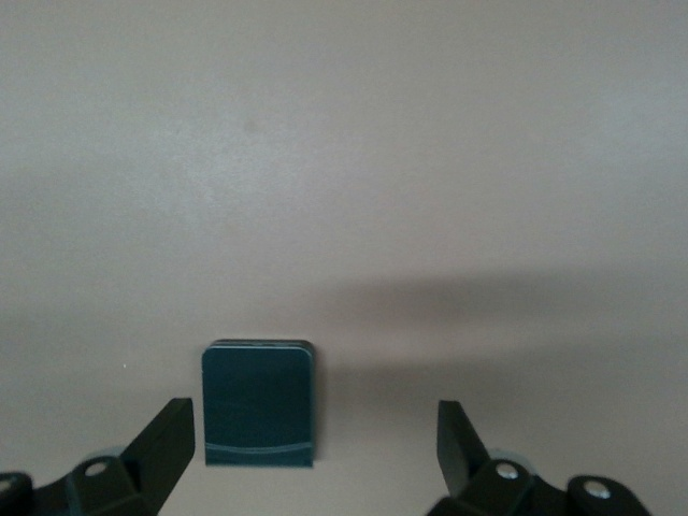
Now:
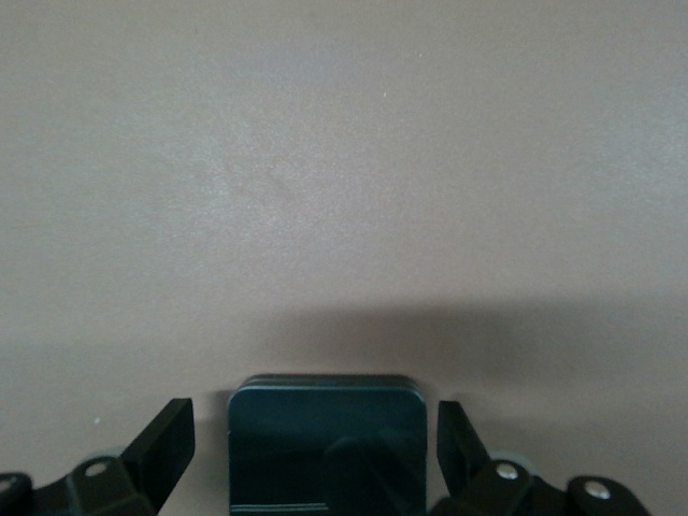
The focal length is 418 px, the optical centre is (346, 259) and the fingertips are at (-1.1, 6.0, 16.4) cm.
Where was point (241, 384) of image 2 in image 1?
[211, 343]
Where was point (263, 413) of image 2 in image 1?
[235, 367]
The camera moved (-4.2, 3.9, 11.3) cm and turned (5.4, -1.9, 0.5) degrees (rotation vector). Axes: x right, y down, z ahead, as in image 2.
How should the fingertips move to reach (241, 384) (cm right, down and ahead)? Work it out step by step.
Same point in image 1: (211, 343)
Lens distortion: small, but the shift is too small to rely on once the turn is undone
Estimated depth ≈ 15.8 cm
Right of the camera = (x − centre x) × depth ÷ focal length = (241 − 346) × 15.8 ÷ 418 = -4.0 cm
Down from the camera = (y − centre y) × depth ÷ focal length = (384 − 259) × 15.8 ÷ 418 = 4.7 cm
Offset = (right, down, depth) − fingertips = (-4.0, 4.7, 15.8) − (-1.1, 6.0, 16.4) = (-2.9, -1.3, -0.6) cm
Between the fingers? maybe
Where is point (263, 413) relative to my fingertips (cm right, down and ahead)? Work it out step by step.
Same point in image 1: (235, 367)
Lens distortion: too large to triangulate
Estimated depth ≈ 15.0 cm
Right of the camera = (x − centre x) × depth ÷ focal length = (263 − 346) × 15.0 ÷ 418 = -3.0 cm
Down from the camera = (y − centre y) × depth ÷ focal length = (413 − 259) × 15.0 ÷ 418 = 5.5 cm
Offset = (right, down, depth) − fingertips = (-3.0, 5.5, 15.0) − (-1.1, 6.0, 16.4) = (-1.9, -0.5, -1.4) cm
Between the fingers? yes
